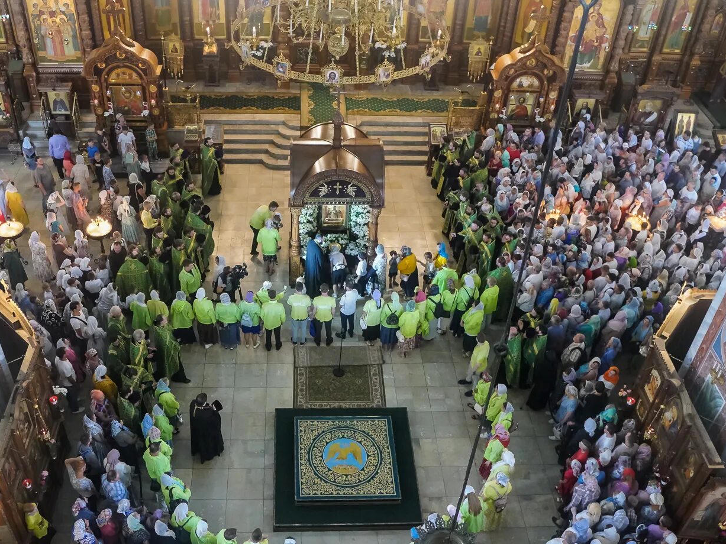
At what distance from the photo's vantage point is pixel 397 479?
1243 centimetres

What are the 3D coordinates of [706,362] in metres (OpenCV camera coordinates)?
(5.13, 1.35, 11.34)

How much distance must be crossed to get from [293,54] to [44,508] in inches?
641

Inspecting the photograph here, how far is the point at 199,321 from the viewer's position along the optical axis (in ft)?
46.3

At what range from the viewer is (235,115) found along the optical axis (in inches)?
855

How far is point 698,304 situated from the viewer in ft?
43.1

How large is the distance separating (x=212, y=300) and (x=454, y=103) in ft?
31.7

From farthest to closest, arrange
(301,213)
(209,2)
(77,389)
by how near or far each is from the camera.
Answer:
1. (209,2)
2. (301,213)
3. (77,389)

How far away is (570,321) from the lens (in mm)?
13616

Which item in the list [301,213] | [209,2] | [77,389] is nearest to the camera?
[77,389]

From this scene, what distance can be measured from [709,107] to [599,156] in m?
6.95

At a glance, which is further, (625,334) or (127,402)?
(625,334)

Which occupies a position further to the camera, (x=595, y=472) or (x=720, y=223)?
(x=720, y=223)

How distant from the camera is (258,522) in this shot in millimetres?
11722

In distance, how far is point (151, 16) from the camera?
2223 cm

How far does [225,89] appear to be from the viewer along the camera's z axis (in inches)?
898

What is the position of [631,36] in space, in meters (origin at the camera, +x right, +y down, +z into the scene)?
(8.00, -7.04, 22.34)

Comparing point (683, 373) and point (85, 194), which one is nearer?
point (683, 373)

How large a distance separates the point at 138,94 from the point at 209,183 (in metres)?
3.39

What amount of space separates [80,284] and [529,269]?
881cm

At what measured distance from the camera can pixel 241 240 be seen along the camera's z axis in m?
17.6

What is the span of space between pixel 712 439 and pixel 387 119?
13.6 meters

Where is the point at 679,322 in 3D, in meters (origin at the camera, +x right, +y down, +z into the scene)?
(5.39, 0.86, 12.90)
